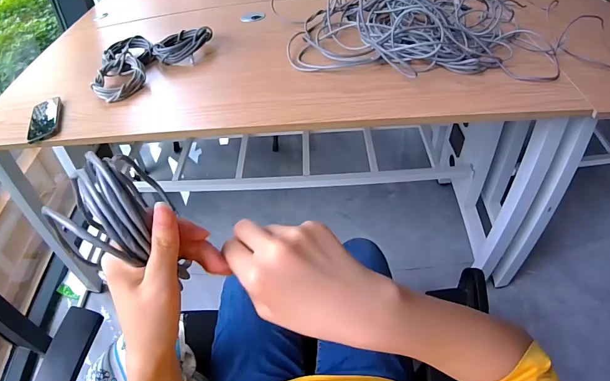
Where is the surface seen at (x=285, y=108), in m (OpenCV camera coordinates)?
(-0.032, -0.138, 0.636)

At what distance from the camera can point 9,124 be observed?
64.8 cm

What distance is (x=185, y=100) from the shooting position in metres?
0.679

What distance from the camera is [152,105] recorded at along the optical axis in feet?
2.229

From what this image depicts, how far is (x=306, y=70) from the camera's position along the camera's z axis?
0.715 metres

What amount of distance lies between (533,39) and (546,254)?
0.680 meters

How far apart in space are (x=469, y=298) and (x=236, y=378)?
37.4cm

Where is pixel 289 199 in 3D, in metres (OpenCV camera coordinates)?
(-0.058, 0.035, 1.495)

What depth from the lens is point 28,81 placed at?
0.789 metres

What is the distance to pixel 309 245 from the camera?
23.7cm

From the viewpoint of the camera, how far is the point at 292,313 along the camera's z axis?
228 millimetres

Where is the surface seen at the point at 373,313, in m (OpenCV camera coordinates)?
(0.044, 0.076, 0.229)

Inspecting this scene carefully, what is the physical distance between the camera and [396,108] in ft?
2.046

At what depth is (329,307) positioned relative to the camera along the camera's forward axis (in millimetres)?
227
